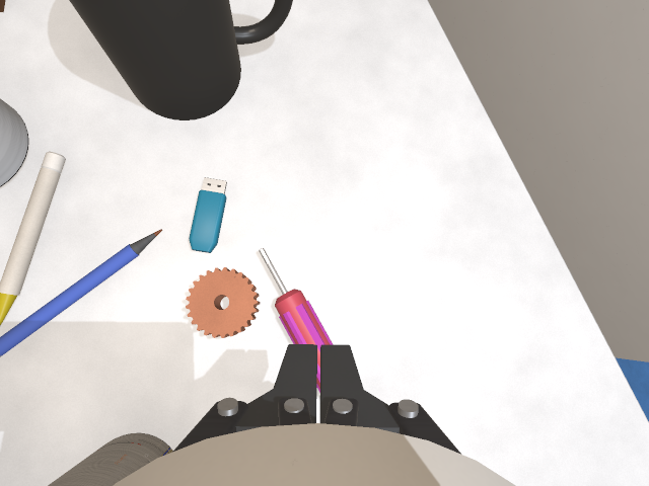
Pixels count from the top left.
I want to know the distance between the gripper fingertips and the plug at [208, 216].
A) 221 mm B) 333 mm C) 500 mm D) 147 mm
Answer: D)
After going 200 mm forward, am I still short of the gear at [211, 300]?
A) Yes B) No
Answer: B)
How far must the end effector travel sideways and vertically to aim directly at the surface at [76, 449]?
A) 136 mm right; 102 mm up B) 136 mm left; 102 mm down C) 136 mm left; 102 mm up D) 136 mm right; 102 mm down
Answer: B)
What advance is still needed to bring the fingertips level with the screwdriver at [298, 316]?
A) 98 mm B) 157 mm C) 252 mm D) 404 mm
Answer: A)
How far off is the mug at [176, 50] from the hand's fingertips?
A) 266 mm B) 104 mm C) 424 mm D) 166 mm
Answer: D)
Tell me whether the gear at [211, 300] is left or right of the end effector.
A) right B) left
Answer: B)
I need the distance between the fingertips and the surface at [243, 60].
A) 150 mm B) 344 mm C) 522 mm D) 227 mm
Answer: D)
